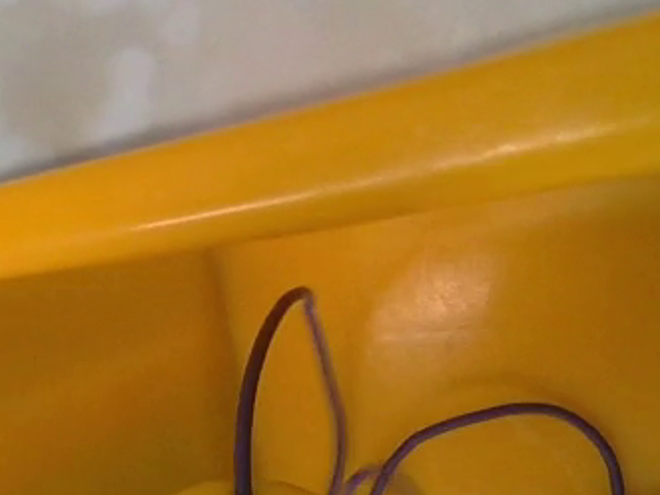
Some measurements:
* **lens-to-surface at <463, 202> distance (cm):** 6.1
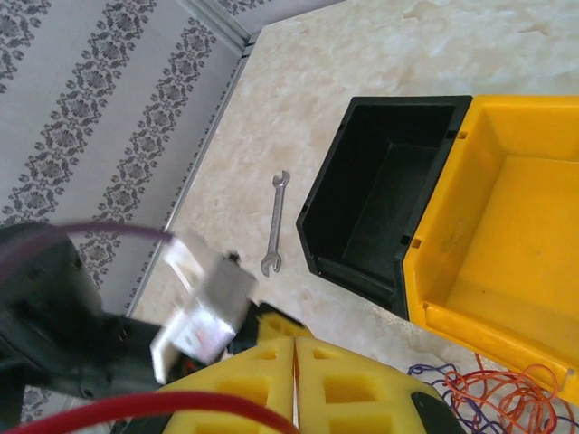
* **lens-to-surface at <485, 86> distance (cm):** 35.1
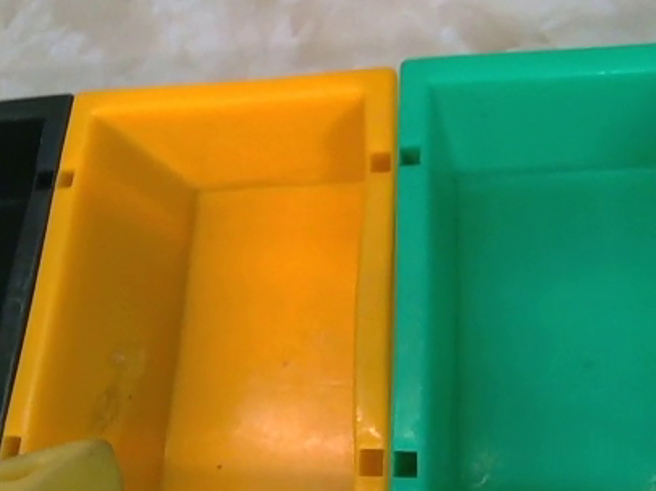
* **lens-to-surface at <301, 265> distance (cm):** 27.7
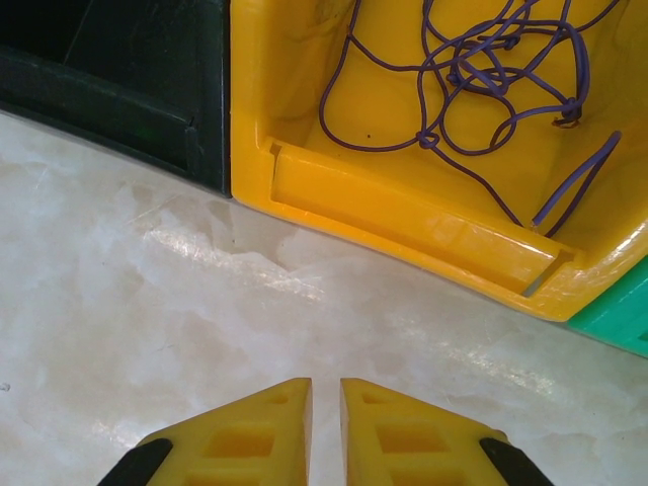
* **lens-to-surface at <424, 179> distance (cm):** 16.1
